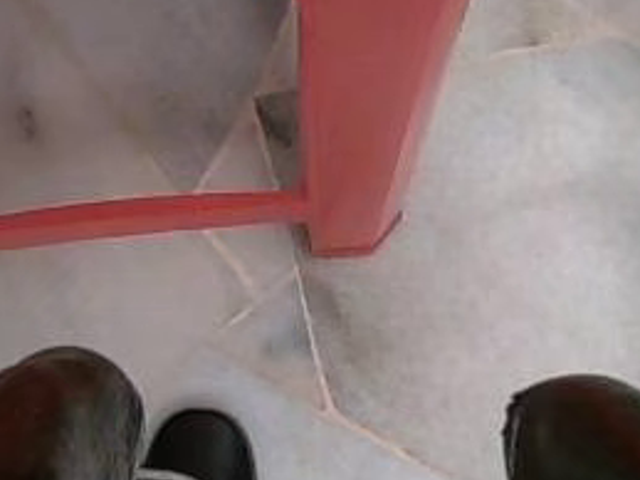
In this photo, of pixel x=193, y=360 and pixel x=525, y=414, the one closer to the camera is pixel x=525, y=414.
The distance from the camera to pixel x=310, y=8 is 31.3 cm.
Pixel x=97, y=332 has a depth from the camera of 64.4 cm.
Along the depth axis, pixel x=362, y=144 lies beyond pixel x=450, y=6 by 10.3 cm.
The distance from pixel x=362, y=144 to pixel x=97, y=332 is 28.7 cm.
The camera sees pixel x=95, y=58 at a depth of 66.9 cm.
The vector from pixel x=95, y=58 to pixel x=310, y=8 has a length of 38.8 cm.
